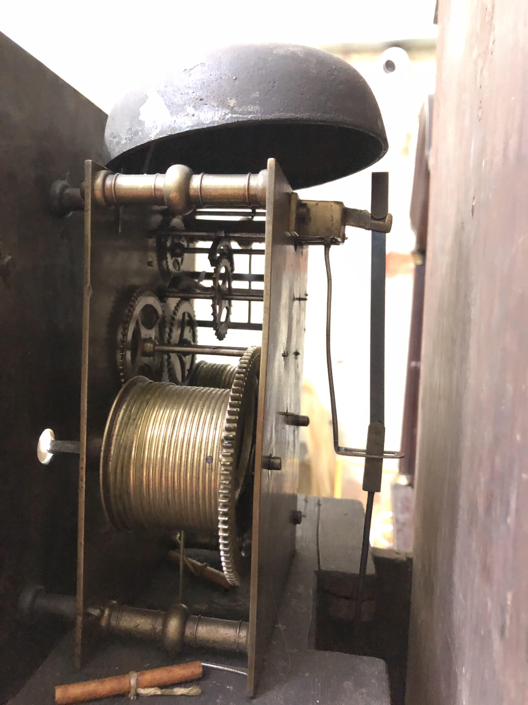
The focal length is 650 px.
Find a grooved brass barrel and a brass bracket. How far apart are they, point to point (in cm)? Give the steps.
Grooved brass barrel: at (164, 457), depth ≈ 20.7 cm
Brass bracket: at (329, 221), depth ≈ 22.3 cm
Offset across the image ≈ 9.5 cm
Depth offset = 22.3 − 20.7 = 1.6 cm
Distance = √(offset across the image² + depth offset²) = √(9.5² + 1.6²) = 9.6 cm
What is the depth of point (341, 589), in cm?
28.3
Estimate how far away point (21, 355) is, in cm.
20.5
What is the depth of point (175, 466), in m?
0.206
